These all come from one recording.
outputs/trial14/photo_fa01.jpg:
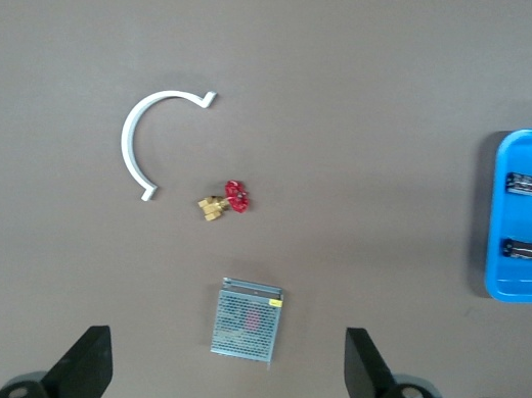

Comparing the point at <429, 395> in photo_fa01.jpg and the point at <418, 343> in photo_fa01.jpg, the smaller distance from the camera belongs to the point at <429, 395> in photo_fa01.jpg.
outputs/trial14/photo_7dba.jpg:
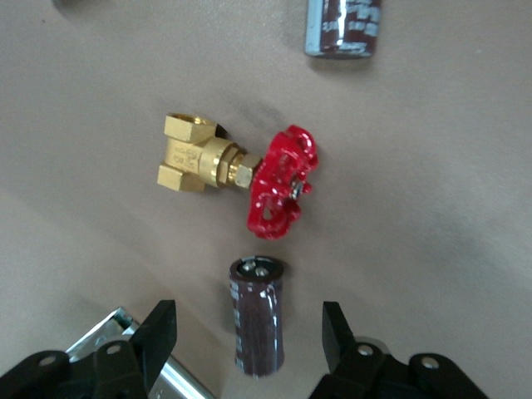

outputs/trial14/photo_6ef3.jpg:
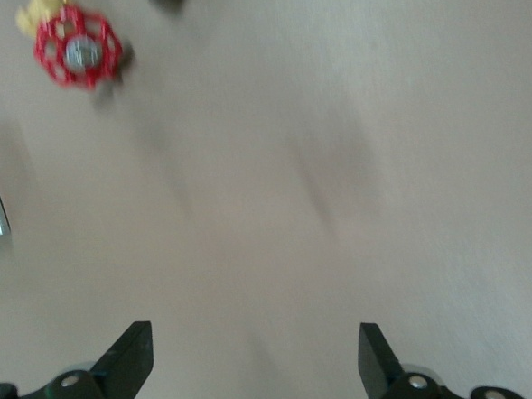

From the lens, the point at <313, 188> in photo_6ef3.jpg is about 22 centimetres away.
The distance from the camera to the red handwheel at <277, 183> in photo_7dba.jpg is 13 centimetres.
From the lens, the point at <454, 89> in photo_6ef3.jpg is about 19 centimetres away.
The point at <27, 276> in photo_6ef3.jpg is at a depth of 31 centimetres.
